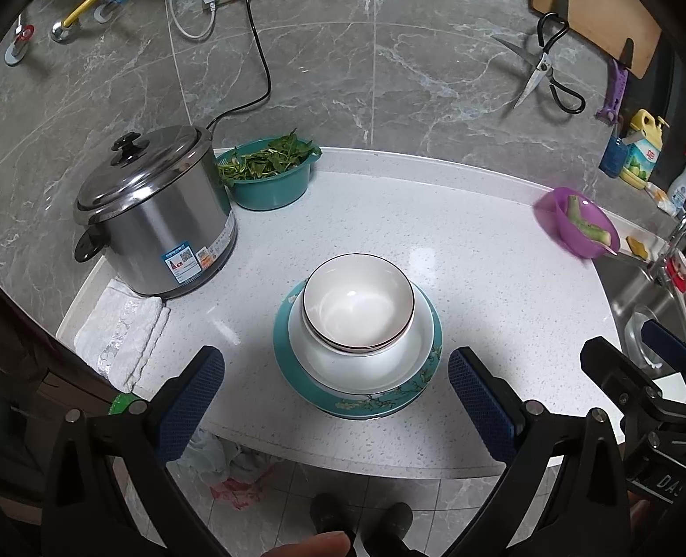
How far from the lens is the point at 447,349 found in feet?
1.110

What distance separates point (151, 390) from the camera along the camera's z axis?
29.5 cm

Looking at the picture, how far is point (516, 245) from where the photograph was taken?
17.93 inches

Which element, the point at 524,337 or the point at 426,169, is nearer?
the point at 524,337

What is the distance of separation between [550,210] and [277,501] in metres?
1.438

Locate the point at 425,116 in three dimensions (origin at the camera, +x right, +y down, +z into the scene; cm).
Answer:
(19.1, -37.1, 52.4)

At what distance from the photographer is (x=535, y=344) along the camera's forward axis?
0.332 metres

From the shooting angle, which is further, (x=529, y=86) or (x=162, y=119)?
(x=162, y=119)

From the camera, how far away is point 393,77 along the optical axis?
1.524 ft

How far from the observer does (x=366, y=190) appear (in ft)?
1.820

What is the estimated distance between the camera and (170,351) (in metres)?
0.338

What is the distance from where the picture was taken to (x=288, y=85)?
509 millimetres

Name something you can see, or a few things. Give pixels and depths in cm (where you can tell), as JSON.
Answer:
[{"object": "white towel", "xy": [120, 329], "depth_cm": 33.3}, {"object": "white bowl", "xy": [358, 297]}, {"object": "steel cooker", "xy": [155, 209], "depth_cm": 29.7}, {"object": "white plate", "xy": [402, 355]}, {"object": "teal plate", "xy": [384, 403]}, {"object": "white counter", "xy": [477, 236], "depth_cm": 47.0}]

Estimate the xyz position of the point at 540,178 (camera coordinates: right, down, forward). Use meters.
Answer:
(0.535, -0.269, 0.554)

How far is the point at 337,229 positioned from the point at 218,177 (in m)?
0.228

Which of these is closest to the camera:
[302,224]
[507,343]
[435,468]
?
[435,468]

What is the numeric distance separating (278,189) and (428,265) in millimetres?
314

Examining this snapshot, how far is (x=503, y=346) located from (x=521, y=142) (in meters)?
0.512
